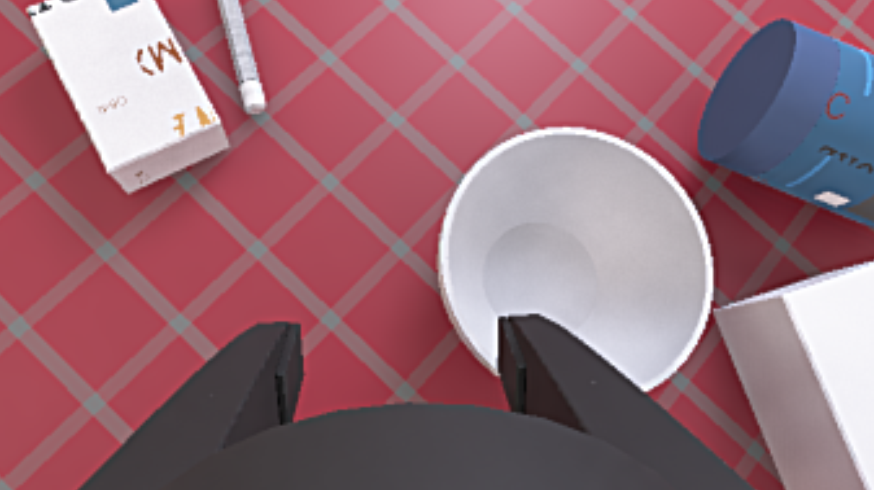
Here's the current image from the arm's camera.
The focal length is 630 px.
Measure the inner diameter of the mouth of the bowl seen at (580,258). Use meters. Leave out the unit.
0.077
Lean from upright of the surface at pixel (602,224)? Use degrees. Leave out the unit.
46
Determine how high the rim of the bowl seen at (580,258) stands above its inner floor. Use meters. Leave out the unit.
0.035
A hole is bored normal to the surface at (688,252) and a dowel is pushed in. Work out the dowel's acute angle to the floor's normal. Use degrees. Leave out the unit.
83
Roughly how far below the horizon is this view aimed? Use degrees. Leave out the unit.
73
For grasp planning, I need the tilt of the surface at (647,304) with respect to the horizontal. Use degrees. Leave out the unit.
55
